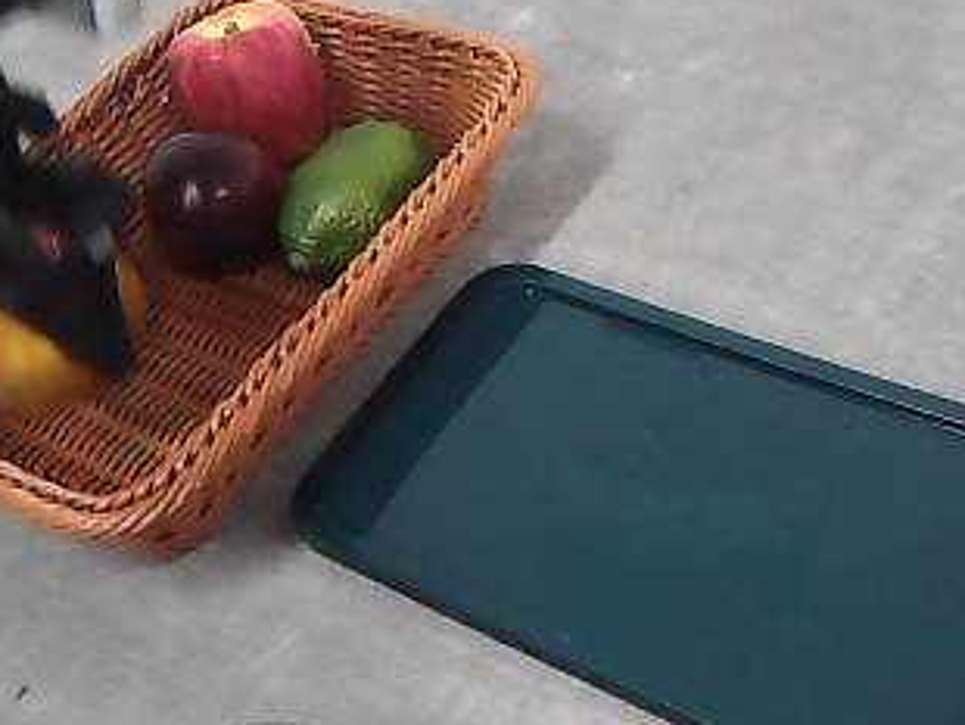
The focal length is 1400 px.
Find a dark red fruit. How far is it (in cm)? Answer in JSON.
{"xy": [213, 191], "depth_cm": 57.9}
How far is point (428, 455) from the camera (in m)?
0.55
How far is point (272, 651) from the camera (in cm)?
50.2
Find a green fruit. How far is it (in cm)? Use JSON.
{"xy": [353, 191], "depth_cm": 57.2}
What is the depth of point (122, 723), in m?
0.49
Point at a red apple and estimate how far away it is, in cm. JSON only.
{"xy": [256, 70], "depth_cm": 61.5}
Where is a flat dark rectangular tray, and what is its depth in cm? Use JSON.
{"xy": [705, 533], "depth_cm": 50.4}
